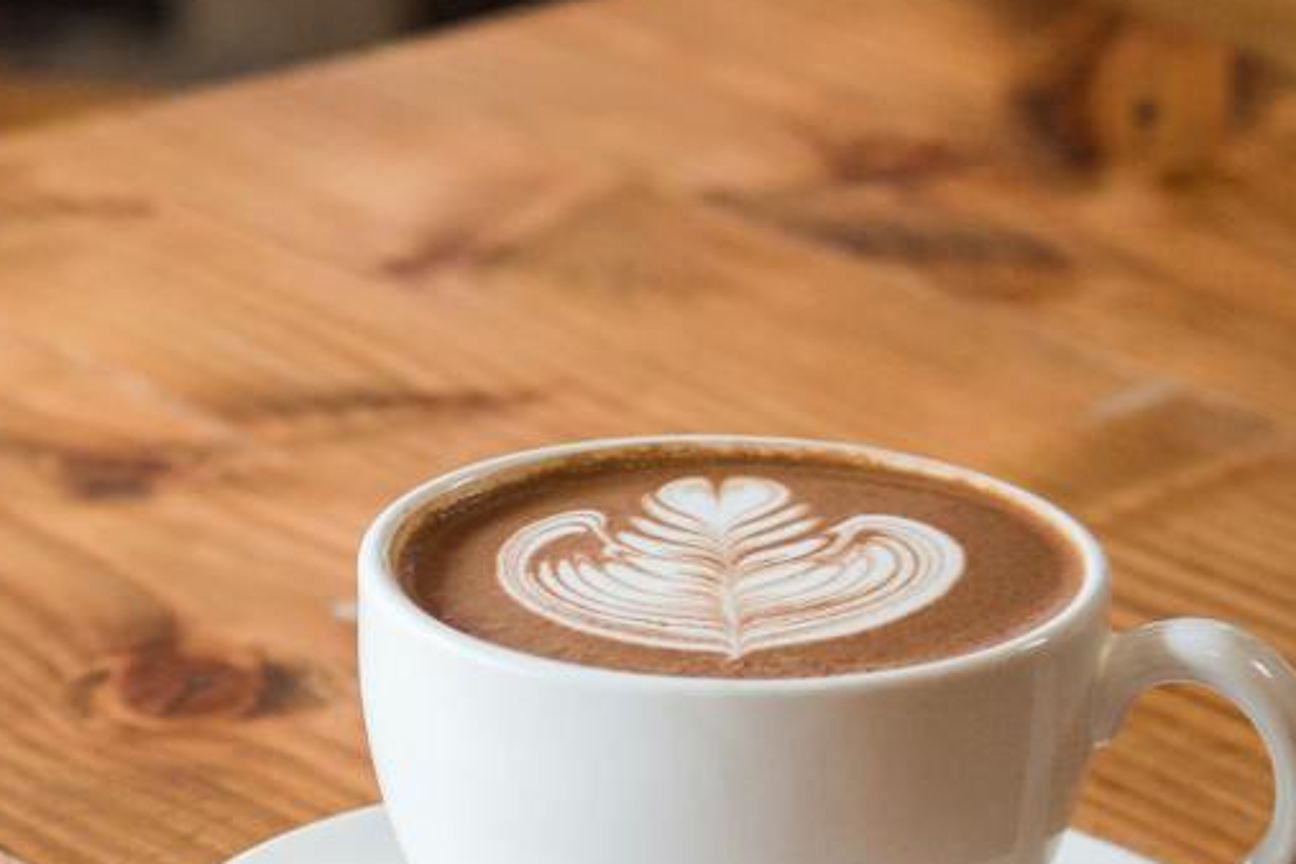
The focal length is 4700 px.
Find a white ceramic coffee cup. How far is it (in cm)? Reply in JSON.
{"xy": [788, 819], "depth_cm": 58.9}
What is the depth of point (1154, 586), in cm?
79.5
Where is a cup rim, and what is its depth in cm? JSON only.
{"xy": [722, 683], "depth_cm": 58.4}
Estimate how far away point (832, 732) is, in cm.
58.4
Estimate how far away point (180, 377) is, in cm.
90.7
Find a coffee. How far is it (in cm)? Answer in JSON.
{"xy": [740, 563], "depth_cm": 62.1}
